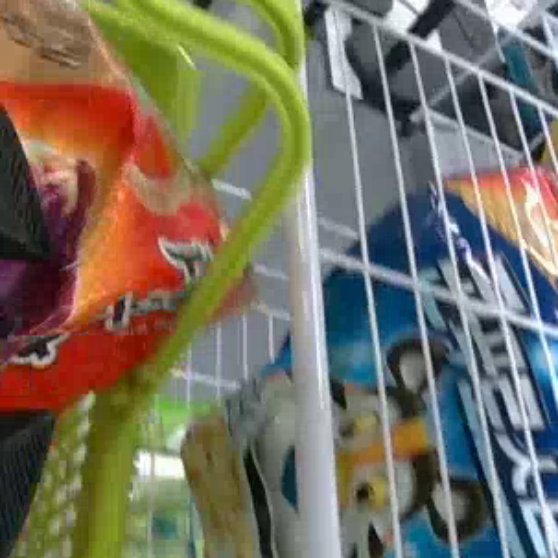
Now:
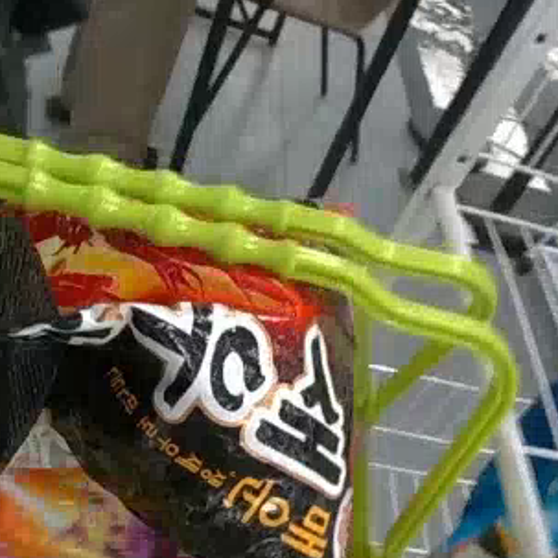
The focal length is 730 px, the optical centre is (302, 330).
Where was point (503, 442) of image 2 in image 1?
[293, 242]
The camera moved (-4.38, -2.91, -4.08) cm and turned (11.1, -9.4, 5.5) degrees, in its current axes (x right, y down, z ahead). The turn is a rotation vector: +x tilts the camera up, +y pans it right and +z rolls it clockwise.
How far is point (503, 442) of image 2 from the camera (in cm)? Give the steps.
In image 1: (293, 242)
Lens distortion: small
Corrected for the turn = (293, 242) rotated by (-11.1, 9.4, -5.5) degrees = (412, 379)
Disparity in x = 412 - 503 = -91 px
Pixels from centre = 412 - 302 = 110 px
Depth = (focal length × move right - pixels from centre × move ahead) / disparity = (730 × (-4.38) - 110 × (-4.08)) / (-91) = (-3197.4 - (-448.8)) / (-91) = -2748.6 / (-91) = 30.2 cm
